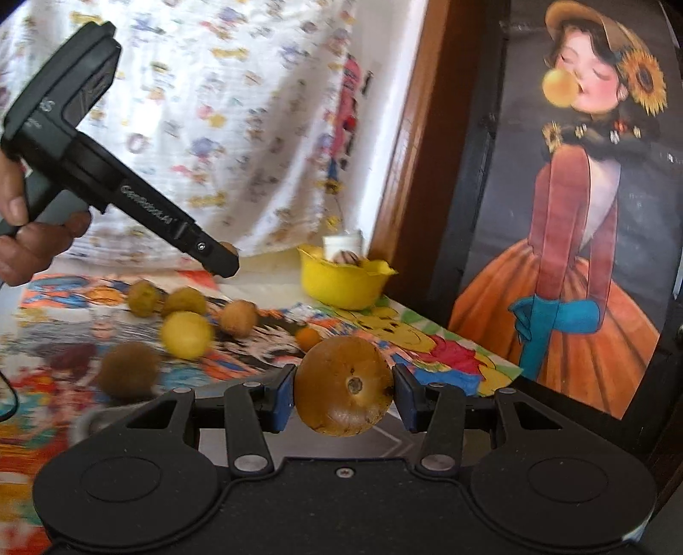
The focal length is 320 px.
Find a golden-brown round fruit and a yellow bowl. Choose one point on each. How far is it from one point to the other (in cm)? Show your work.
Golden-brown round fruit: at (342, 380), depth ≈ 12.2 cm
Yellow bowl: at (340, 286), depth ≈ 61.5 cm
Gap in the image plane ≈ 5.0 cm
Depth gap = 61.5 − 12.2 = 49.3 cm
Total distance = √(gap in the image plane² + depth gap²) = √(5.0² + 49.3²) = 49.6 cm
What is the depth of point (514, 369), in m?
0.53
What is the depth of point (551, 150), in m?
0.66
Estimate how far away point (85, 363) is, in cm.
23.7
